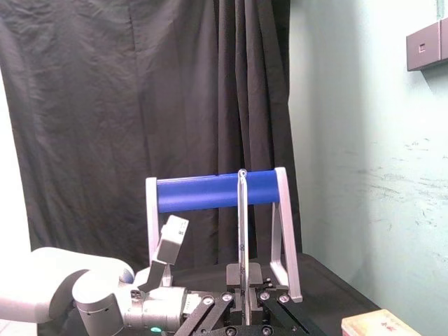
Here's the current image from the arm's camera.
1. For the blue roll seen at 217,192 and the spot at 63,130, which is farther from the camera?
The spot at 63,130.
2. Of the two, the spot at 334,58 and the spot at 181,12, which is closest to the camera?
The spot at 334,58.
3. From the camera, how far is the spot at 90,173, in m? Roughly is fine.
1.3 metres.
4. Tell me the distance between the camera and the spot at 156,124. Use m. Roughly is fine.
1.2 metres.
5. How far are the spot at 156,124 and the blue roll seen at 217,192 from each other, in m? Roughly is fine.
0.8 metres.
